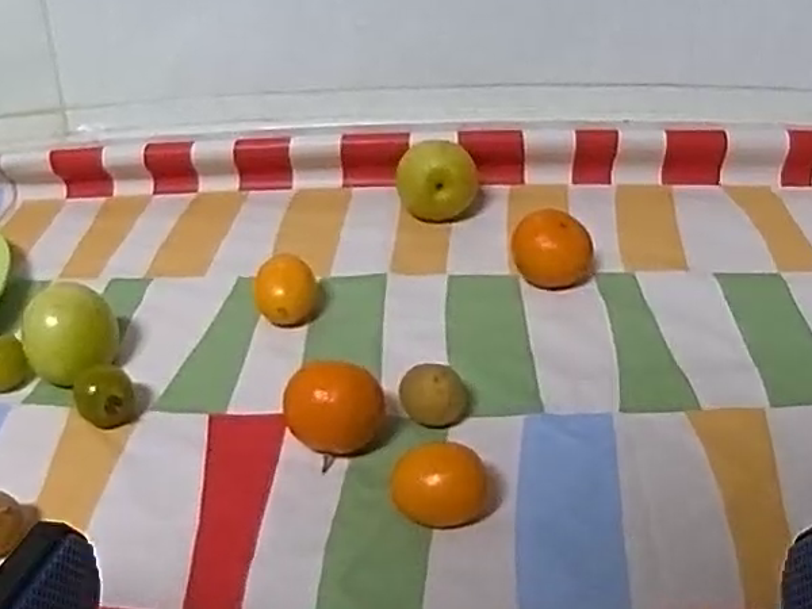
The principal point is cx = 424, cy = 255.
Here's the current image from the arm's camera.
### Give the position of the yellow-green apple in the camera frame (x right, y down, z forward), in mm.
(-1, -60, 484)

